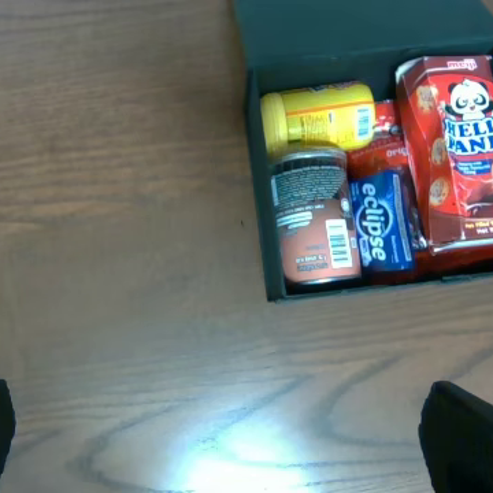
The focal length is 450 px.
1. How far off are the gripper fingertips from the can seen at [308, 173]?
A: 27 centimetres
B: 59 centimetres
A
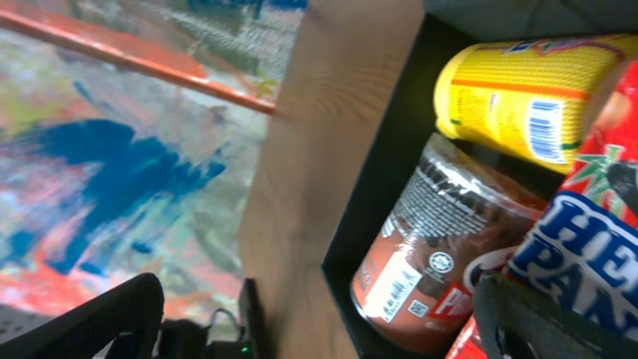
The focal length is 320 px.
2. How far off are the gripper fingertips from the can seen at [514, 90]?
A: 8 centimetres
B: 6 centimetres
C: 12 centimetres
C
